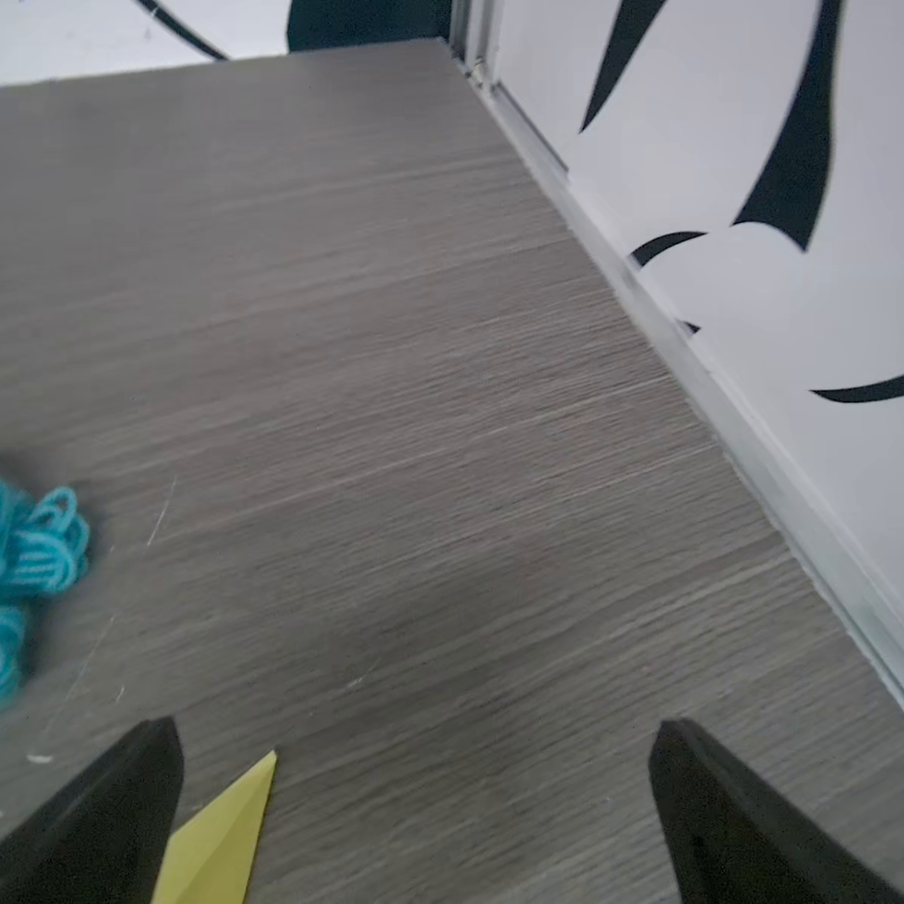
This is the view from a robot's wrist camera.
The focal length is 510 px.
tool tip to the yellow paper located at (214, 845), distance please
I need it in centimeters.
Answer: I estimate 10.8 cm.
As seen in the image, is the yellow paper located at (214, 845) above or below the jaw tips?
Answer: The yellow paper located at (214, 845) appears below the jaw tips in the image.
